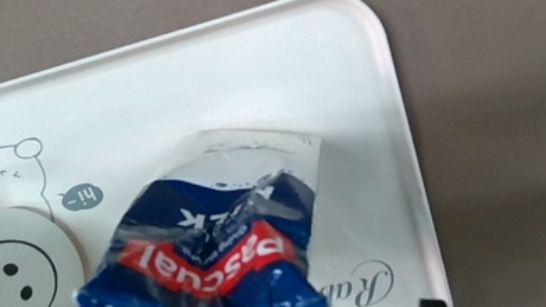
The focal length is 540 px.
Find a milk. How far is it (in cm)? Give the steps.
Position in the image: (217, 299)
Edges: (78, 289), (317, 289)
Size in pixels = 317 - 78 = 239 px
Actual size ≈ 4.5 cm
Distance = focal length × actual size / size in pixels = 540 × 4.5 / 239 = 10.2 cm
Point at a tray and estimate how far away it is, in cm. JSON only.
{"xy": [321, 63], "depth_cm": 29.6}
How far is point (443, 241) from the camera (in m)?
0.306
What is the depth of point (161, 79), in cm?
30.9
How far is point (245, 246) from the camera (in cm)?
11.4
